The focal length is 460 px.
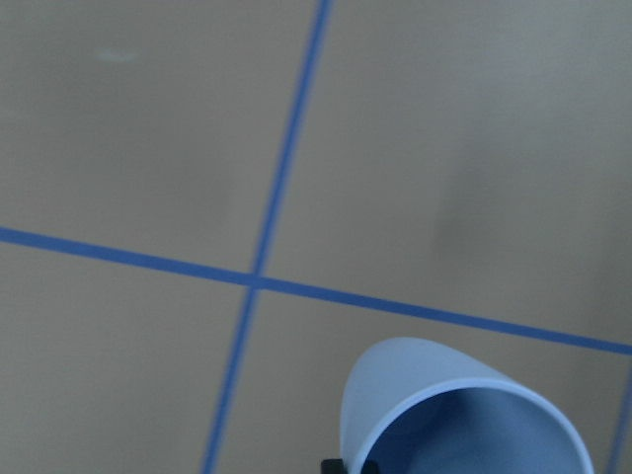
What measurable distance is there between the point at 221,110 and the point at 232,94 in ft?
0.049

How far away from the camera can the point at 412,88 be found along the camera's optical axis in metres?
0.386

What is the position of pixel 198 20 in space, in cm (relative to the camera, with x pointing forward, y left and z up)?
(34.4, 8.8, 16.4)

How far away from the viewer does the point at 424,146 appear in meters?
0.392

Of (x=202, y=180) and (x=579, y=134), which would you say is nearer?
(x=202, y=180)

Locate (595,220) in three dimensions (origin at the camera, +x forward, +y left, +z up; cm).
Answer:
(43.7, -26.6, 1.8)

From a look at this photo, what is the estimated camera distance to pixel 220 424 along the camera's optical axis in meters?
0.368

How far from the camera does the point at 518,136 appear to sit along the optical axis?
0.412 m

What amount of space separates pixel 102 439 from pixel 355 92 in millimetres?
336

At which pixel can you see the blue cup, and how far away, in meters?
(424, 387), 0.174 meters

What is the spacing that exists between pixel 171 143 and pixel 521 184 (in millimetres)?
304

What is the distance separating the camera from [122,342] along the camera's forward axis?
347 millimetres

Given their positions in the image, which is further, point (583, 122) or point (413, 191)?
point (583, 122)

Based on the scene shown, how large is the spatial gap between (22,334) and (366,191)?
282 millimetres

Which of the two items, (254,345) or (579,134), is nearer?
(254,345)

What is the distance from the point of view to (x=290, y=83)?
0.363m

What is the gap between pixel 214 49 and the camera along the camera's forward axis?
1.141 feet

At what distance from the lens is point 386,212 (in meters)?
0.388
